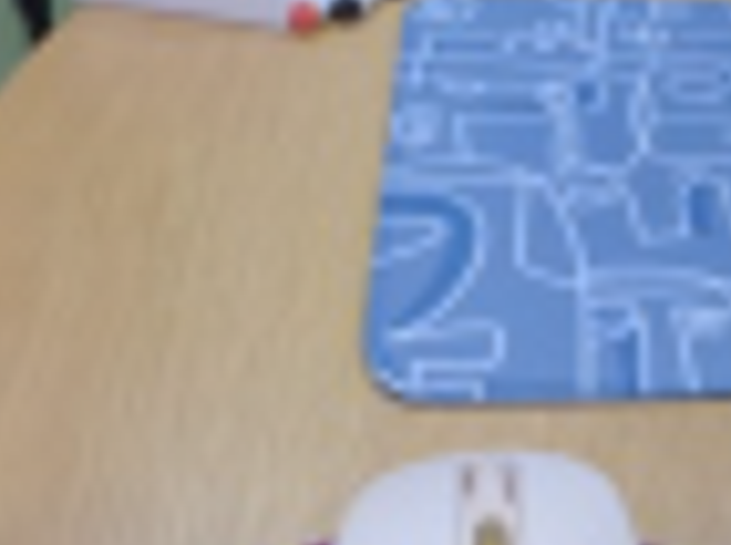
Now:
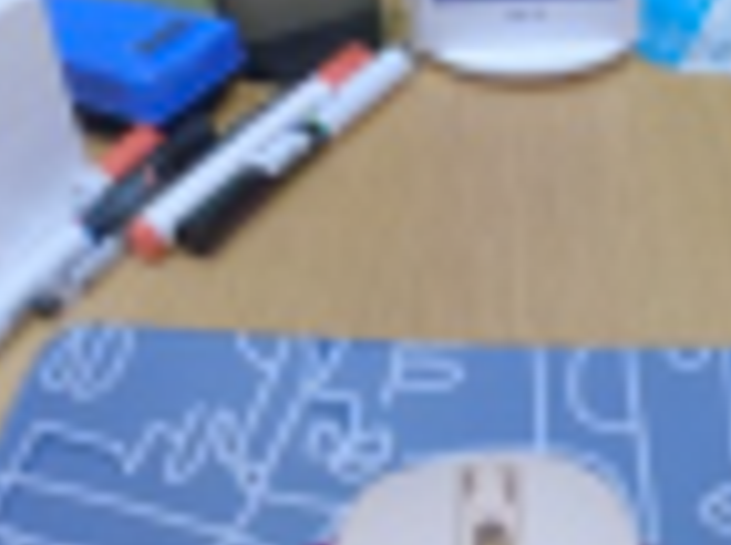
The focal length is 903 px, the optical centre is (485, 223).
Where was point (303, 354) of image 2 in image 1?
[595, 2]
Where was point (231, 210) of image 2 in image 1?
out of view
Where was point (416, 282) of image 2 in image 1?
out of view
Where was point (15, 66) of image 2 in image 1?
out of view
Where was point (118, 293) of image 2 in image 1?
out of view
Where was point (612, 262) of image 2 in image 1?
out of view
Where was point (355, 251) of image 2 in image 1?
out of view
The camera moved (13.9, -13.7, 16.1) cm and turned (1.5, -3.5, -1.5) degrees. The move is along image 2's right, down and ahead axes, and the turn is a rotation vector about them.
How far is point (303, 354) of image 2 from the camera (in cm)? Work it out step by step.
Same point in image 1: (595, 2)
Lens distortion: small
Without the rotation = (595, 2) rotated by (-1.5, 3.5, 1.5) degrees = (656, 29)
Disparity in x = 656 - 303 = 353 px
Pixels from centre = 656 - 485 = 171 px
Depth = (focal length * move right - pixels from centre * move ahead) / disparity = (903 * 13.9 - 171 * 16.1) / 353 = (12551.7 - 2753.1) / 353 = 9798.6 / 353 = 27.8 cm
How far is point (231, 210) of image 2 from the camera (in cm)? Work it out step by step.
Same point in image 1: out of view, so can't triangulate
Estimated depth ≈ 32.0 cm
